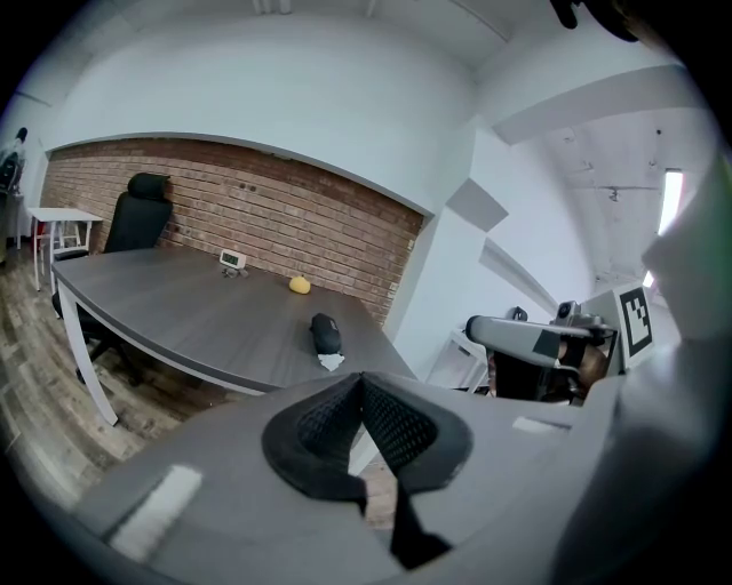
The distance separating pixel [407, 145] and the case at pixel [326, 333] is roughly 111.1 centimetres.
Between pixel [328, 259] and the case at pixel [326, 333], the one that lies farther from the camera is pixel [328, 259].
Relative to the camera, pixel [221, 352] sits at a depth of 26.4 centimetres.
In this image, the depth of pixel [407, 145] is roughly 83.1 centimetres.
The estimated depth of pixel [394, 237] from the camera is 107.8 centimetres.
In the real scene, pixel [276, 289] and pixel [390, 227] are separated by 76.7 centimetres, point to point.
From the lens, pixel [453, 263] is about 100.2 centimetres away.
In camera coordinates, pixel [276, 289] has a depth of 71.3 centimetres.
